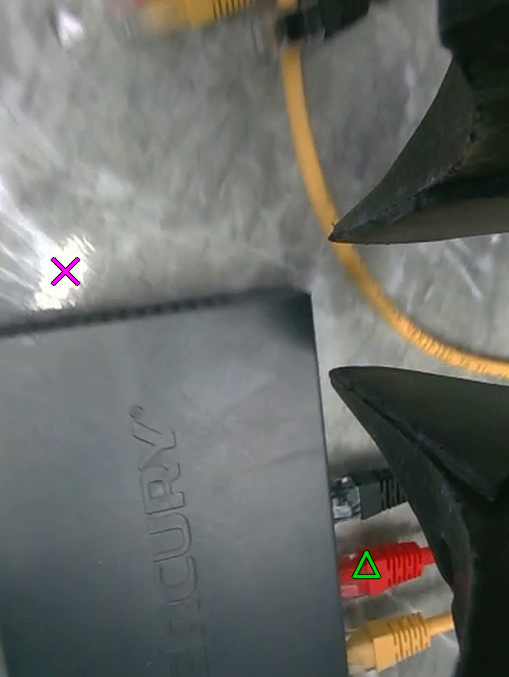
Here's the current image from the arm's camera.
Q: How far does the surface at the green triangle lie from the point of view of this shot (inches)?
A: 7.5
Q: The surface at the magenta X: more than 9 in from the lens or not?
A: No.
